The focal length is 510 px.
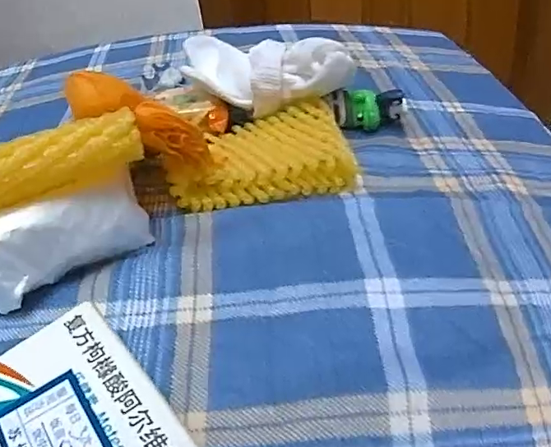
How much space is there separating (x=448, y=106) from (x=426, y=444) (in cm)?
22.2

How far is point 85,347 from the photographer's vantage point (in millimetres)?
132

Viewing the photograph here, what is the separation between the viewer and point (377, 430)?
133 mm

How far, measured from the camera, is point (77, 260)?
0.568 feet

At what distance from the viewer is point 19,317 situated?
16.6cm

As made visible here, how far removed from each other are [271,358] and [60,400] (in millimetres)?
65

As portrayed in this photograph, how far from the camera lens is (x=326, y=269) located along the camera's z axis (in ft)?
0.60

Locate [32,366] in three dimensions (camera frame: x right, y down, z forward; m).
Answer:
(-0.068, 0.039, 0.126)

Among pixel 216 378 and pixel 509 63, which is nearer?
pixel 216 378

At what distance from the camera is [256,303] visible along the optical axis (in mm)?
170

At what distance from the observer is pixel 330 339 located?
15.8 centimetres

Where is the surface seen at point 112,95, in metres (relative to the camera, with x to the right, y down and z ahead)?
(-0.061, -0.054, 0.192)

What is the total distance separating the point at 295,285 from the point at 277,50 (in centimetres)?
12.6

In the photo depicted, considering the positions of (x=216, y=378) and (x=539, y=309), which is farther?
(x=539, y=309)

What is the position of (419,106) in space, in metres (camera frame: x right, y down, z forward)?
(0.088, -0.073, 0.292)

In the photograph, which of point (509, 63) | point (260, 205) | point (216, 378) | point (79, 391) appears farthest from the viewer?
point (509, 63)

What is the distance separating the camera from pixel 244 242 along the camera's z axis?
0.19 metres

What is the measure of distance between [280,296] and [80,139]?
0.282ft

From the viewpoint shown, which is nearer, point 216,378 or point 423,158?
point 216,378

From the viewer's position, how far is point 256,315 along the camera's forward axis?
0.544ft

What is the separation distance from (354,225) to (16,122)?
233mm

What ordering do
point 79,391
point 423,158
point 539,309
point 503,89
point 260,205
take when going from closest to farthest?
point 79,391 → point 539,309 → point 260,205 → point 423,158 → point 503,89

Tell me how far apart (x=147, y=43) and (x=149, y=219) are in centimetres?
25.4
